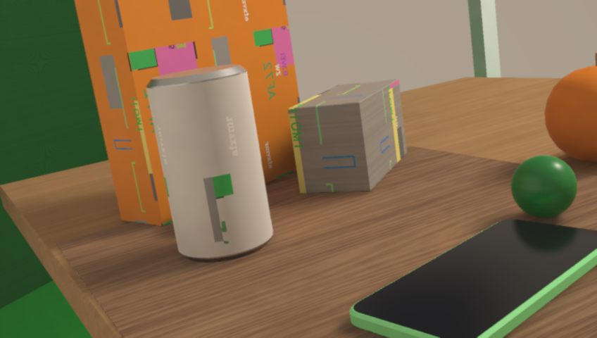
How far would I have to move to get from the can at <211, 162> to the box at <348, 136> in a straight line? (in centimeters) 15.7 centimeters.
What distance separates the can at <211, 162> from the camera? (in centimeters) 42.2 centimeters.
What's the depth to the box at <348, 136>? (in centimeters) 54.6 centimeters.
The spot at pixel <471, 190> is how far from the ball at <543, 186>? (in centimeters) 10.4 centimeters.
